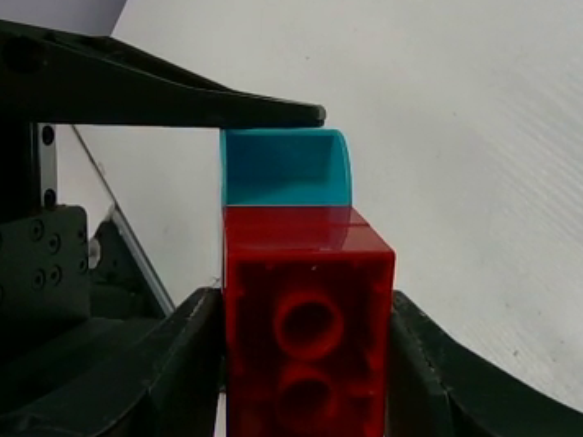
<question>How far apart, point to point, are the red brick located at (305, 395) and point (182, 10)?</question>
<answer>51.1 cm</answer>
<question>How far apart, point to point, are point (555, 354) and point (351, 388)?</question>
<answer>22.7 cm</answer>
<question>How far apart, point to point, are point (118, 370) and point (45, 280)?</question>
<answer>10.9 cm</answer>
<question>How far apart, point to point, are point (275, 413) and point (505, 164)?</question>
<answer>25.9 cm</answer>
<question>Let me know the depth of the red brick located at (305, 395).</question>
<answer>12.6 cm</answer>
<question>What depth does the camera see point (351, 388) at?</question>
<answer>12.6 cm</answer>
